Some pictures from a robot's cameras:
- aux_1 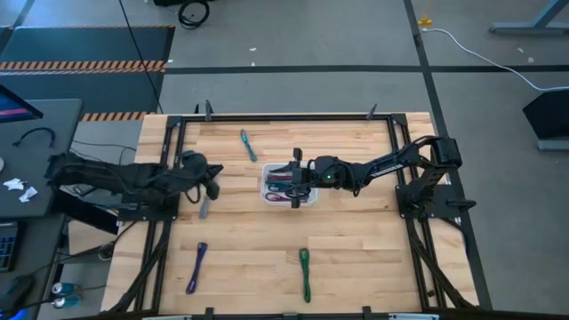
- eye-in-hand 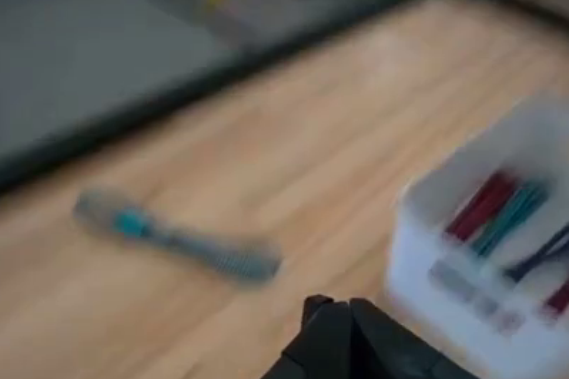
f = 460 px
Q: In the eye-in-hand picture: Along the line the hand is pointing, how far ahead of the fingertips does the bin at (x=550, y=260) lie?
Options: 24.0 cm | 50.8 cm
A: 24.0 cm
